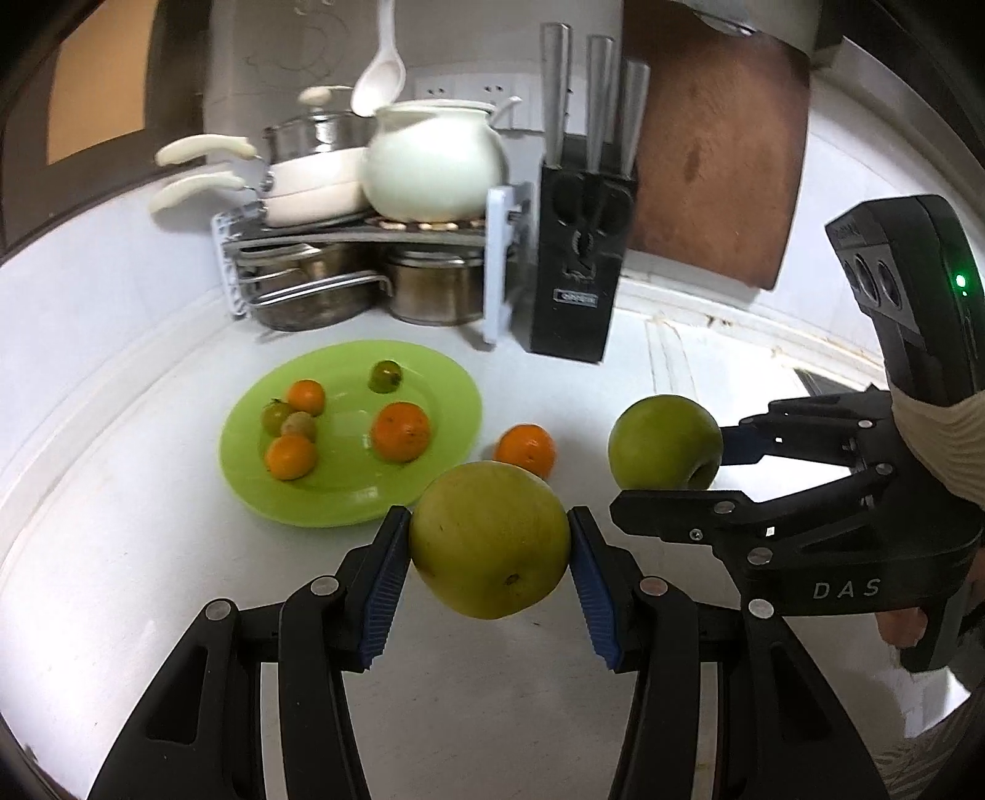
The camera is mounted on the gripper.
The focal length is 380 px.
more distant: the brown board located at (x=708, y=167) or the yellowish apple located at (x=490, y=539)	brown board
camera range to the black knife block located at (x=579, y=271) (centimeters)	34.2
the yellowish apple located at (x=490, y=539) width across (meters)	0.046
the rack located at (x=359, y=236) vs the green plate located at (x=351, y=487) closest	green plate
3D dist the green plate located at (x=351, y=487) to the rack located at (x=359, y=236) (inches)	10.0
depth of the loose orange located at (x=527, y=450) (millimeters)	244
